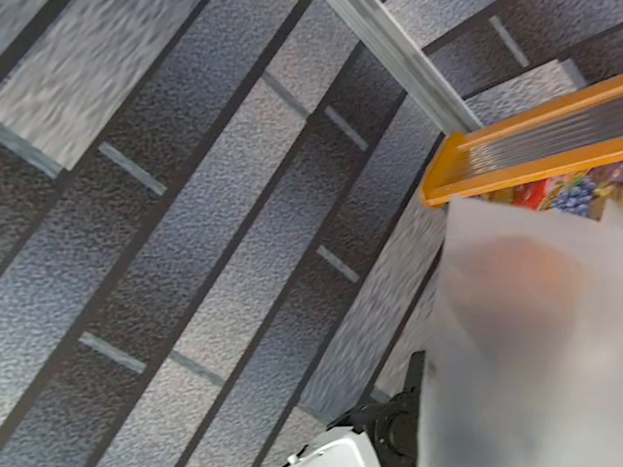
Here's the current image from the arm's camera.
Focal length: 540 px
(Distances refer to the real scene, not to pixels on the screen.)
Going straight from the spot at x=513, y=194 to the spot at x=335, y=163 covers 10 in.
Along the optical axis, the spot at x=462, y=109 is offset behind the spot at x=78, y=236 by 7 in.
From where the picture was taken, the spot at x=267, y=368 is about 28 in away.
